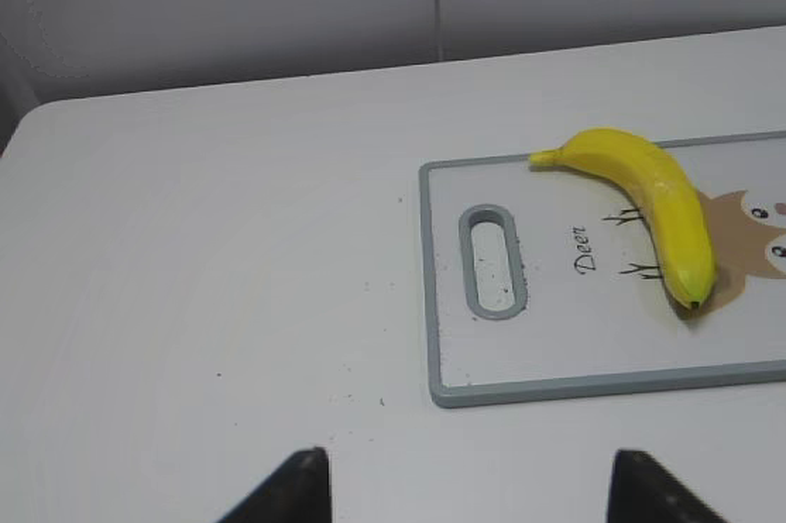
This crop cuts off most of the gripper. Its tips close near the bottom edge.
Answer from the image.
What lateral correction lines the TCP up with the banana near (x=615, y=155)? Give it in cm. right 11.0 cm
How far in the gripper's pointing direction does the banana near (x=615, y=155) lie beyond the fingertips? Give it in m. 0.406 m
